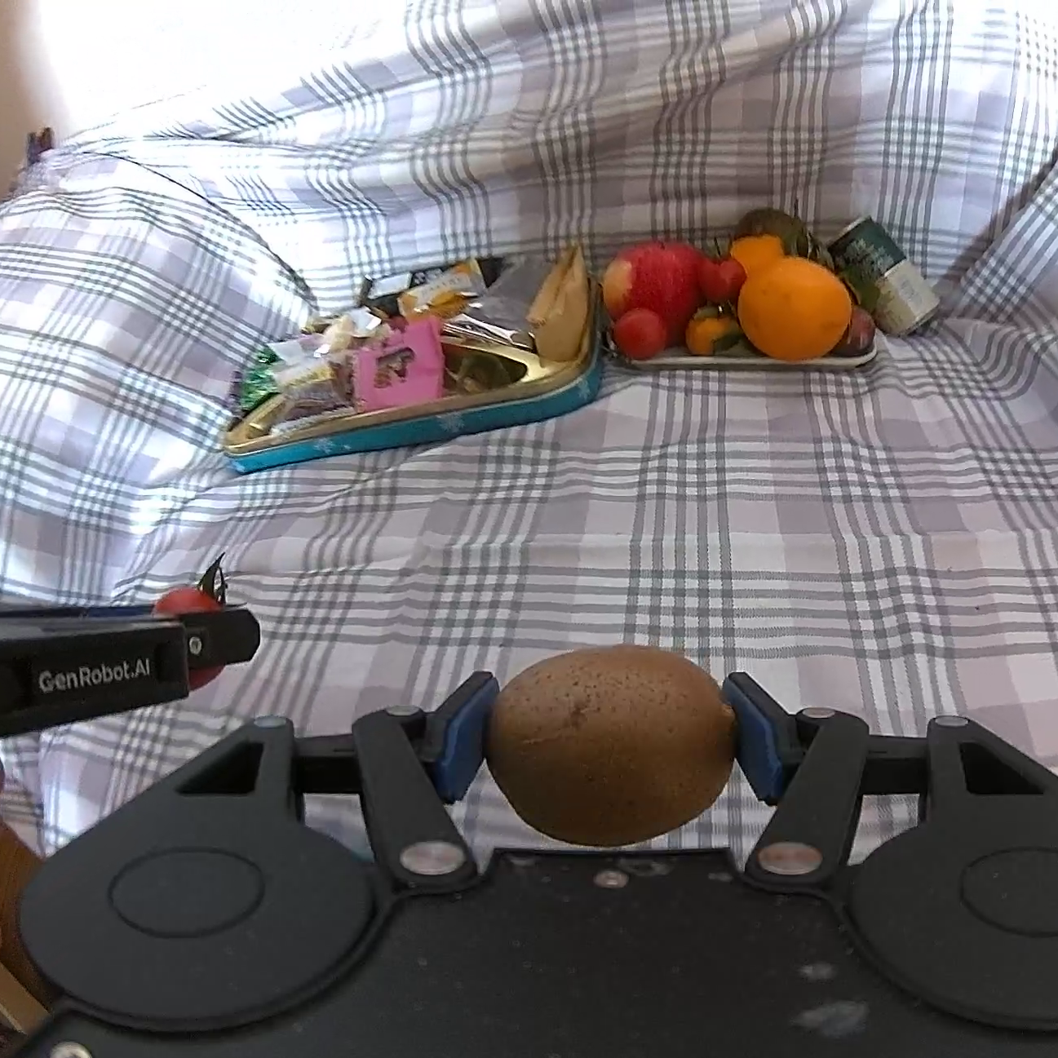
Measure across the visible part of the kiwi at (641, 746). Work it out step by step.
Actual size ≈ 4.8 cm
Edges: (486, 746), (733, 746)
Size in pixels = 733 - 486 = 247 px
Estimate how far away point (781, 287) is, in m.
0.339
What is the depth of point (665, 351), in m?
0.397
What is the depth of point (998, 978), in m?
0.035
